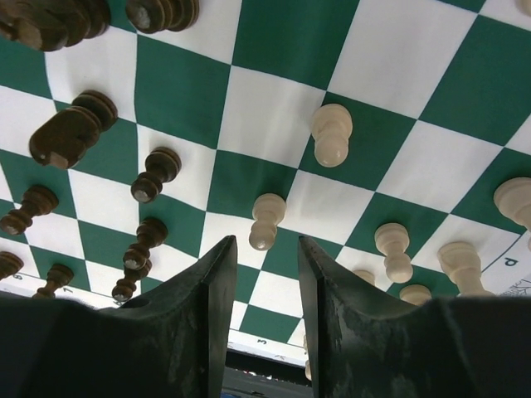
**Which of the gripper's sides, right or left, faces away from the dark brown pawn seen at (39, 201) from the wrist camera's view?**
Right.

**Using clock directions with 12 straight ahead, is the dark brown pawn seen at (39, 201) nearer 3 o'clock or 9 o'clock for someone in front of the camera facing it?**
3 o'clock.

